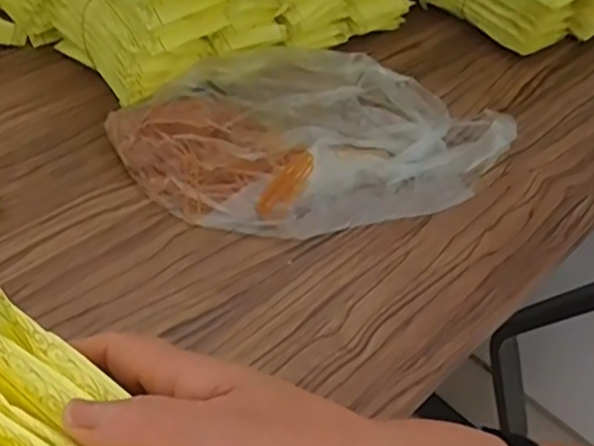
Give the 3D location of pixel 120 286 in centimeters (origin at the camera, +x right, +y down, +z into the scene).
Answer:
(-12.7, 4.6, 45.6)

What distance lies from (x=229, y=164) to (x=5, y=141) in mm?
212

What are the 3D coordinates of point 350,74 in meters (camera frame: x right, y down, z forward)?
(0.050, -0.138, 0.590)

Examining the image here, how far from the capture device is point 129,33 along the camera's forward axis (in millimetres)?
552

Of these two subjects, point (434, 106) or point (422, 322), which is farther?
point (434, 106)

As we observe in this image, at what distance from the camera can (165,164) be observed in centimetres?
53.1

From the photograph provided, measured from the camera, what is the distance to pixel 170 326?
17.36 inches

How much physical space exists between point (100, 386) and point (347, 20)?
537 millimetres

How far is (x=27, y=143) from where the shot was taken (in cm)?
57.0

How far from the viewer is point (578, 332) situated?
2.940ft

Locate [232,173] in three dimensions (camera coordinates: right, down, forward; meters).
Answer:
(-0.053, -0.041, 0.524)

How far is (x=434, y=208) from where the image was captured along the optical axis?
532mm

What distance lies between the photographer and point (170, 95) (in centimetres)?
54.8

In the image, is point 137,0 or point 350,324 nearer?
point 350,324

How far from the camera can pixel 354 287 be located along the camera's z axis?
47.1 centimetres

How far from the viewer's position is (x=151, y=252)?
48.0cm

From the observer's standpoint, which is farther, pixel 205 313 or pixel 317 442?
pixel 205 313

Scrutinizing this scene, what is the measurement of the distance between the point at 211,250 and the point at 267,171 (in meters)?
0.084

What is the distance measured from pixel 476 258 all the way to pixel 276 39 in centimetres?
29.5

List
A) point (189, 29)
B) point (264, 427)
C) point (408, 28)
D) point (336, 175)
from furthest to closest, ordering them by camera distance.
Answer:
point (408, 28) → point (189, 29) → point (336, 175) → point (264, 427)

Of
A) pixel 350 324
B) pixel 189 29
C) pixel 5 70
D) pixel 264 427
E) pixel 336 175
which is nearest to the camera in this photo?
pixel 264 427

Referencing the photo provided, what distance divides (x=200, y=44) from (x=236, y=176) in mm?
151

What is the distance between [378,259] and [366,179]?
2.49 inches
